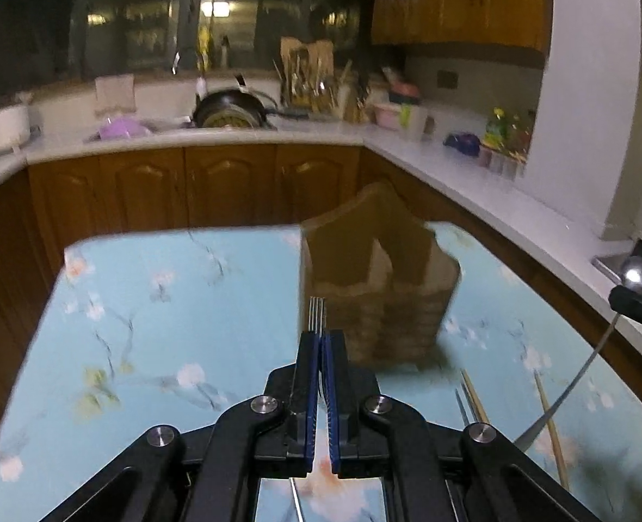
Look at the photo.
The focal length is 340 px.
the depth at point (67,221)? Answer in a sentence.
Its depth is about 109.3 cm.
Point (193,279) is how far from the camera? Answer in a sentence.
It's 45.9 cm away.
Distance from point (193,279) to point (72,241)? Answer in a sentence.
I get 111.4 cm.
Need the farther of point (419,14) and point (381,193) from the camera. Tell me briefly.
point (419,14)
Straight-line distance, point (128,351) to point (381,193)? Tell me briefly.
Somewhere around 32.4 cm.
